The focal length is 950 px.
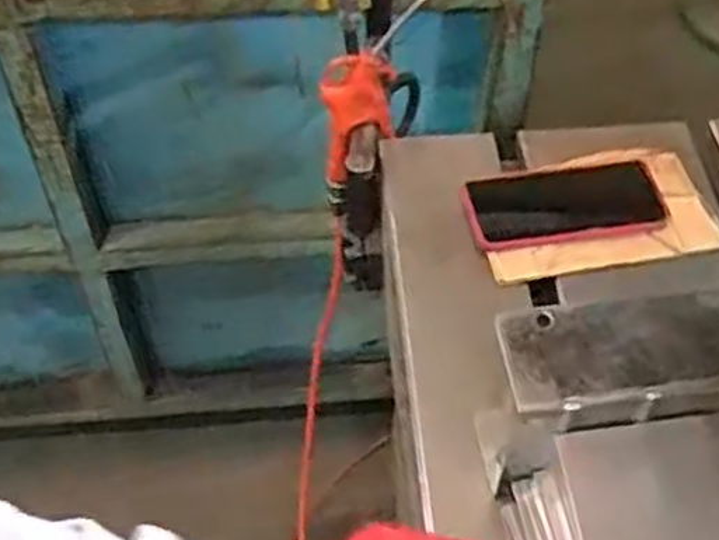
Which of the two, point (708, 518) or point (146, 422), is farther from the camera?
point (146, 422)

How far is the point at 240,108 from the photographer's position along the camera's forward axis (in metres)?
1.240

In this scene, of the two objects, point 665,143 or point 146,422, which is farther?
point 146,422

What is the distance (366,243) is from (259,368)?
33.57 inches

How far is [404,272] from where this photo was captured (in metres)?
0.852

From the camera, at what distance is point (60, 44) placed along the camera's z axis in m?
1.084

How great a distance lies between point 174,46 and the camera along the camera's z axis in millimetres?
1112

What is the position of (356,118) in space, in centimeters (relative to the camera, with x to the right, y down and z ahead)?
(-0.3, -14.1, 89.0)

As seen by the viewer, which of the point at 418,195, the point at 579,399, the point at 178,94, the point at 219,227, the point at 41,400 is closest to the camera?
the point at 579,399

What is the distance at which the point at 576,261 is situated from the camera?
2.592 feet

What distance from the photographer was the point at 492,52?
115.8 cm

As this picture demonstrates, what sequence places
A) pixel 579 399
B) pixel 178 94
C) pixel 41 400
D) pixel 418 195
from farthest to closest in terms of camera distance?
pixel 41 400 > pixel 178 94 > pixel 418 195 > pixel 579 399

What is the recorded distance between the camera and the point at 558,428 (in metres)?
0.577

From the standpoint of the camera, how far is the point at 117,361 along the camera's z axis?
166.2 cm

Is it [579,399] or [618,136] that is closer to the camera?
[579,399]

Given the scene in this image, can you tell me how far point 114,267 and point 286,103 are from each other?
13.91 inches

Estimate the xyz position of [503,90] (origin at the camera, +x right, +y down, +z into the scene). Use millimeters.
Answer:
(185, -230, 1228)

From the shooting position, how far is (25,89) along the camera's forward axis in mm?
1120

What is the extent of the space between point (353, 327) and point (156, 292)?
1.257 feet

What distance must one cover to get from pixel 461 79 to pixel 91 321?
0.717 m

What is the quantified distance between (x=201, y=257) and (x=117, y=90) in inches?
11.27

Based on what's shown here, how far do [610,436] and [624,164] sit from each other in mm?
330

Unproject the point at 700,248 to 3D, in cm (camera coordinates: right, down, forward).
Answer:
(28.2, -1.7, 78.9)
